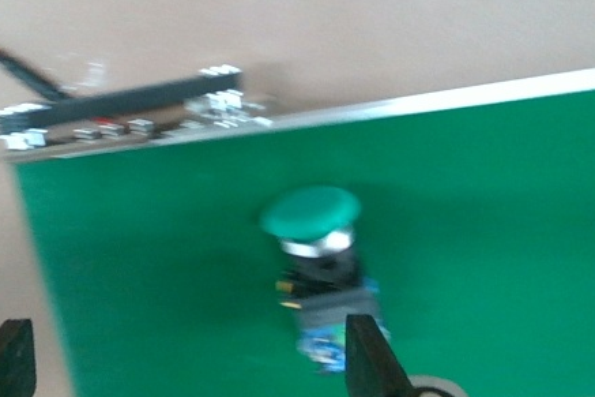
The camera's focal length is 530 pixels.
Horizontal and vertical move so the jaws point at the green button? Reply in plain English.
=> That's 1.8 in right and 0.8 in up.
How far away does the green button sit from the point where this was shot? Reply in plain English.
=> Maybe 9.1 in.
